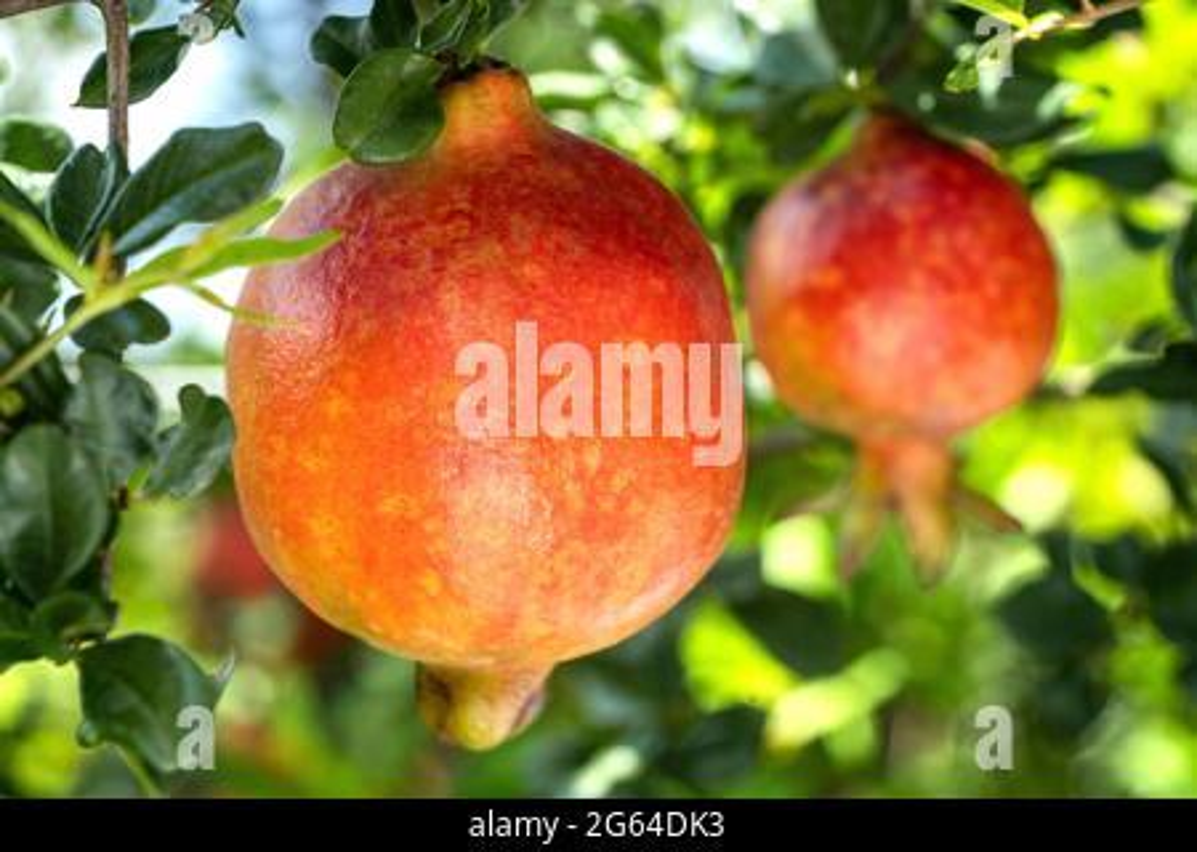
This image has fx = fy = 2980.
[request] distance from the blurred pomegranate in background near (903, 318) to the green leaf near (985, 113) (centimeters)? Just the number.
[reply] 4.6
[request] how much deeper in the frame is the blurred pomegranate in background near (903, 318) than the narrow green leaf near (192, 182)
Report lengths in centimeters. Just the number.
[reply] 14.8
[request] Length of the straight line joining the narrow green leaf near (192, 182) and the ripe pomegranate fruit near (395, 400) (centimeters)? Just the number.
[reply] 4.8
[request] In this picture, how far from the camera is the ripe pomegranate fruit near (395, 400) (centimeters)? Just the number.
[reply] 48.7
[request] Please compute the straight-line distance between the spot at (950, 315) and the spot at (198, 437). Report lengths in centimeters. Just the number.
[reply] 21.1
[request] Distance, the spot at (711, 650) to the spot at (477, 579) (centimeters)? Just the number.
[reply] 37.8
[request] From the camera, how far is the green leaf near (985, 113) (centimeters)? Just the number.
[reply] 62.1
[request] What's the camera depth reading for the spot at (198, 437) (centimeters)? Just the number.
[reply] 46.3
